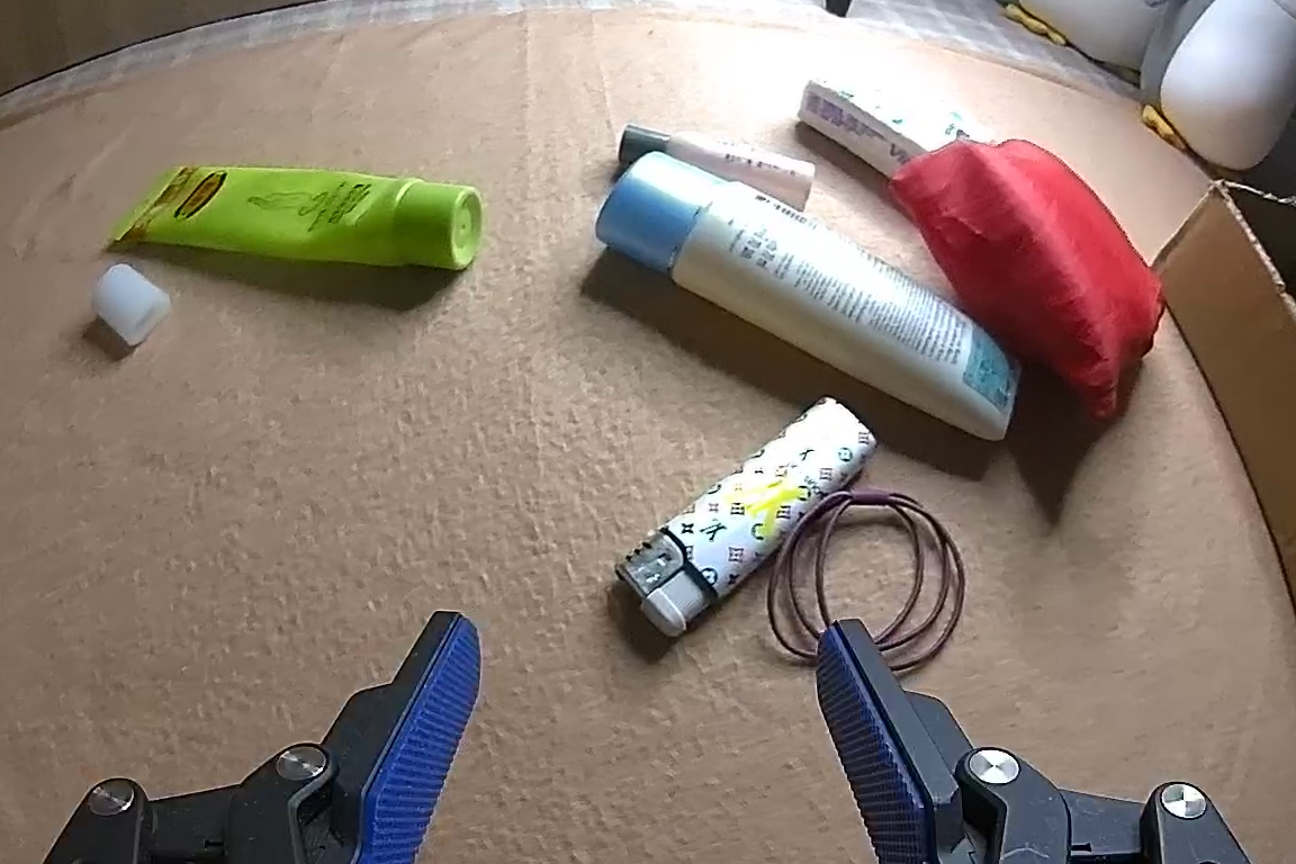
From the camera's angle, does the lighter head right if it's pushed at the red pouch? yes
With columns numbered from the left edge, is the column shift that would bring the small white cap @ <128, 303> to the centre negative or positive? positive
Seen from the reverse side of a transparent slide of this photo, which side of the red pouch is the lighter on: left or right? right
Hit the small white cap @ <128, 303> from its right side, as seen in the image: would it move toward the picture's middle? no
